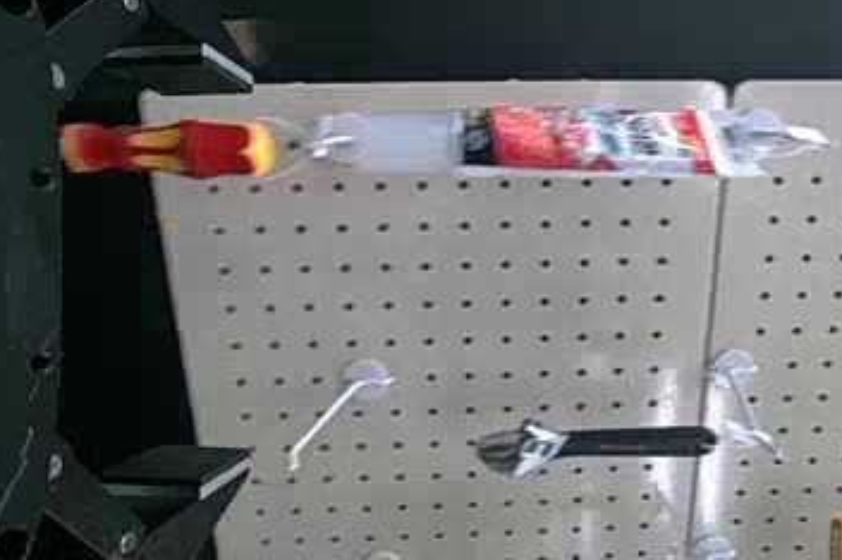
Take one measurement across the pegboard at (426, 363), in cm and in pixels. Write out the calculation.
True size: about 39.5 cm
Opposite edges: (187, 363), (702, 363)
Size in pixels = 702 - 187 = 515 px
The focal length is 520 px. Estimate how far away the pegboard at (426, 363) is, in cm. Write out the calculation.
Depth = focal length * true size / size in pixels = 520 * 39.5 / 515 = 39.9 cm
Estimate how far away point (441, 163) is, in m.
0.268
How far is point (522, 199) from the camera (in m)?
0.370
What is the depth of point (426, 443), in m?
0.412
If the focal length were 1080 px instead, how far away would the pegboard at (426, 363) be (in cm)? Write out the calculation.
Depth = focal length * true size / size in pixels = 1080 * 39.5 / 515 = 82.8 cm
